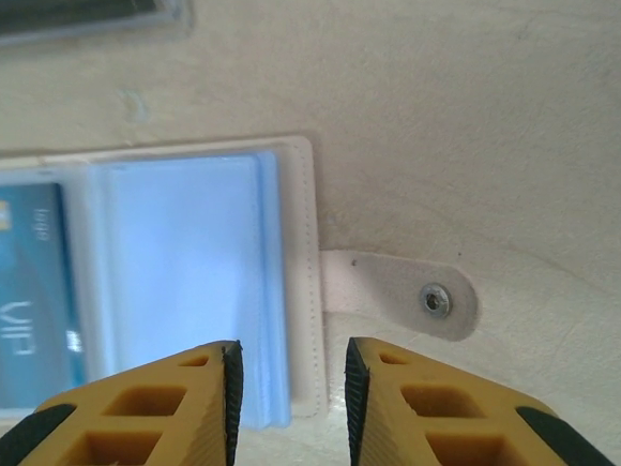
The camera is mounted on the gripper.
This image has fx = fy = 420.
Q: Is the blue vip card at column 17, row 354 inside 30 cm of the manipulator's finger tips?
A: Yep
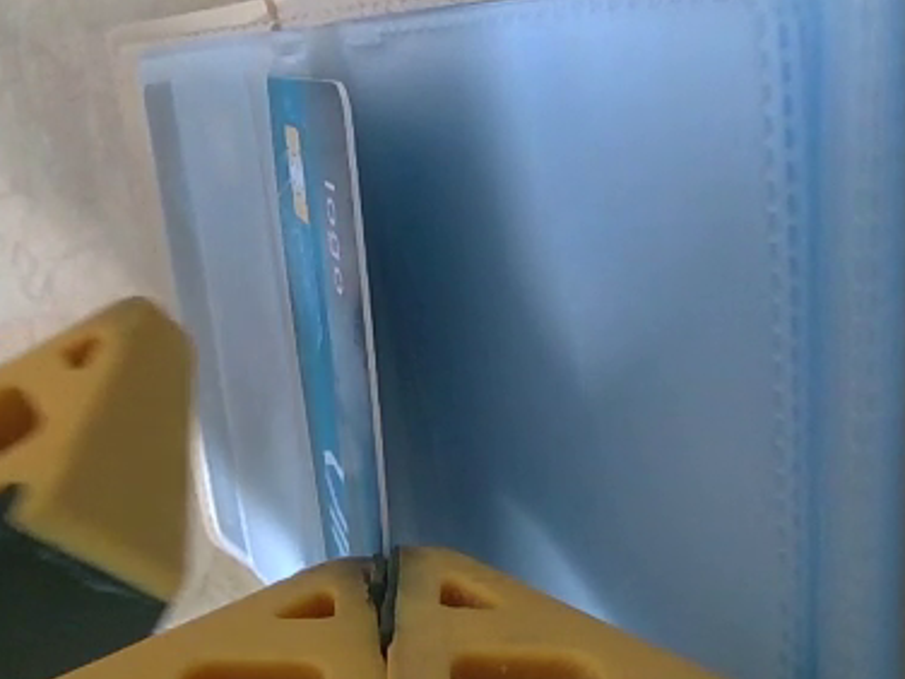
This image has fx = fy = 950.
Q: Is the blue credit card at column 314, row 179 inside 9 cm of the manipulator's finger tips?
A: Yep
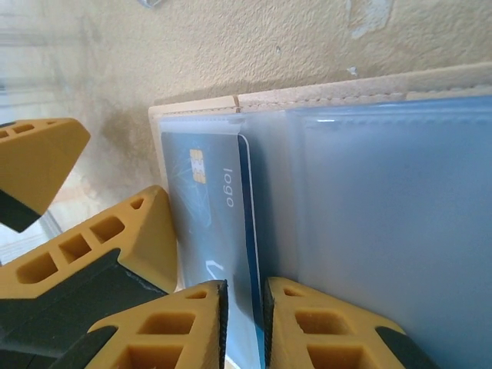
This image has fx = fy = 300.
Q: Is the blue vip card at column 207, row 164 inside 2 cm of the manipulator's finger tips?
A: Nope
